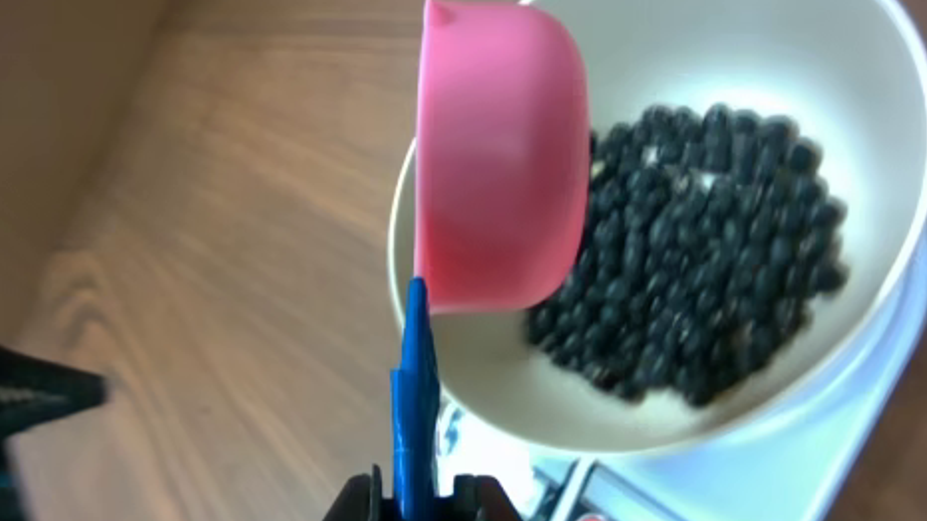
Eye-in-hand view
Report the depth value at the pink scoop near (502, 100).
That's 12.4 centimeters.

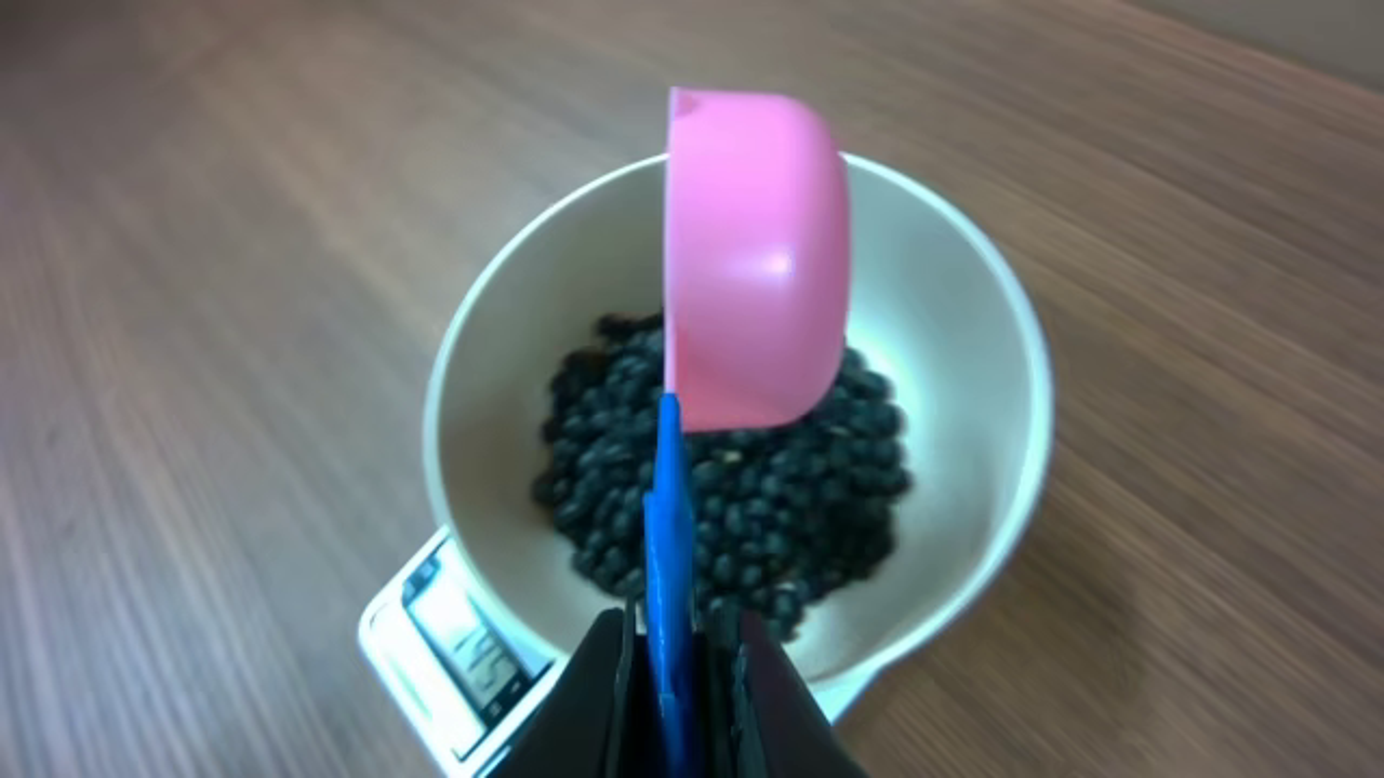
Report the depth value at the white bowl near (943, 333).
That's 21.8 centimeters.

